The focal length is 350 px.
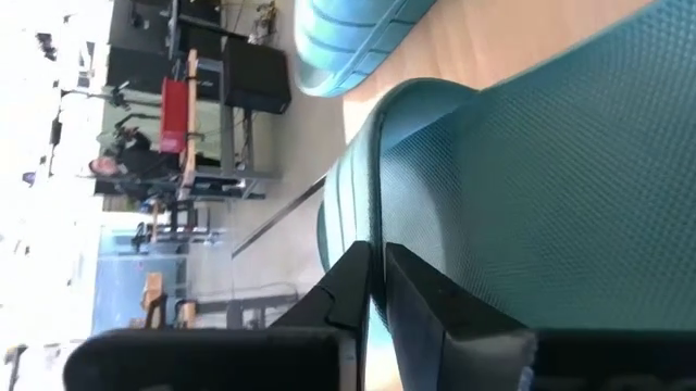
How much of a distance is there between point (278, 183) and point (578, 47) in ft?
11.147

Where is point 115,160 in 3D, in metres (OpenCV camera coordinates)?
(-2.159, -0.355, 3.209)

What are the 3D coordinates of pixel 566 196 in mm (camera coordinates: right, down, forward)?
(73, -1, 118)

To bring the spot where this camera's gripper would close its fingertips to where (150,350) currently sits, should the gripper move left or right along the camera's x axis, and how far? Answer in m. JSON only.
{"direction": "left", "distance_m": 0.030}

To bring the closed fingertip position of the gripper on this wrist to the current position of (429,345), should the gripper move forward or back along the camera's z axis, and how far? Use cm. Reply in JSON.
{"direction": "back", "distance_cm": 4.3}

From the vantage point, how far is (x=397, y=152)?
0.167 m

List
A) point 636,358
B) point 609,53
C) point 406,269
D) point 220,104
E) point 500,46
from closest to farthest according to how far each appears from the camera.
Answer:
point 636,358, point 406,269, point 609,53, point 500,46, point 220,104

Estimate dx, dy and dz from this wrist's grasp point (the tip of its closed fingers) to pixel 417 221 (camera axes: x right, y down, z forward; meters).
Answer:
(0.020, -0.009, 0.052)

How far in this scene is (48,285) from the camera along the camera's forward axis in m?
3.627

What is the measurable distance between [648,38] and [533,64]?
0.132ft

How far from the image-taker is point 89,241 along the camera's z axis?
12.774 feet

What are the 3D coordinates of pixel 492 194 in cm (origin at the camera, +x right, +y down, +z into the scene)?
(5.6, -0.2, 14.0)

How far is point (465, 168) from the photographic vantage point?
5.91 inches

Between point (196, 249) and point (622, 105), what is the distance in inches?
229.52

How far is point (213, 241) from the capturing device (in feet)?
17.729

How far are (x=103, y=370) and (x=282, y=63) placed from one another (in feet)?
11.709

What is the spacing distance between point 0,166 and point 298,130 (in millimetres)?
3033

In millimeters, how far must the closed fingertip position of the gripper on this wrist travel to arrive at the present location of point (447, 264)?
52

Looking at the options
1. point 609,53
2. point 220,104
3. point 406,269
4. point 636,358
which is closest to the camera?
point 636,358

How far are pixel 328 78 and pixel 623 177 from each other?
196mm

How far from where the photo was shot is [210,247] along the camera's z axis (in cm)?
540.9

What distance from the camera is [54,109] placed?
3.228 meters

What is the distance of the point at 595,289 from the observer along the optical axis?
0.109 meters

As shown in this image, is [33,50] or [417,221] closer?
[417,221]

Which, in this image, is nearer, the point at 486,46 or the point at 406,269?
the point at 406,269

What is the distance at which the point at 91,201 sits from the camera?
400.1 centimetres
